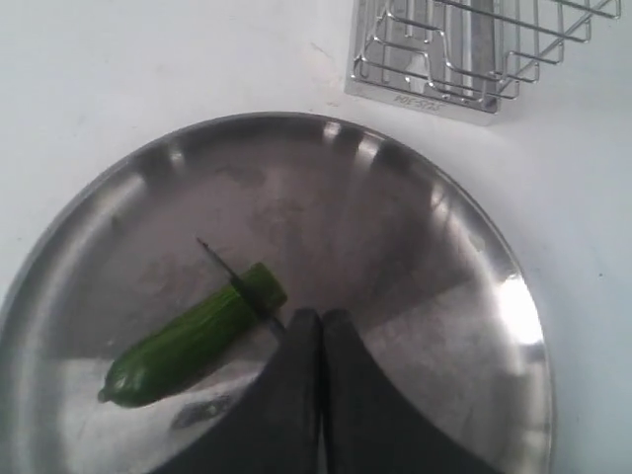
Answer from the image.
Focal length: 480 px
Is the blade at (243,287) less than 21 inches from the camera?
Yes
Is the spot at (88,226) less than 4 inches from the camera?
No
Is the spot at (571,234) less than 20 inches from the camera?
Yes
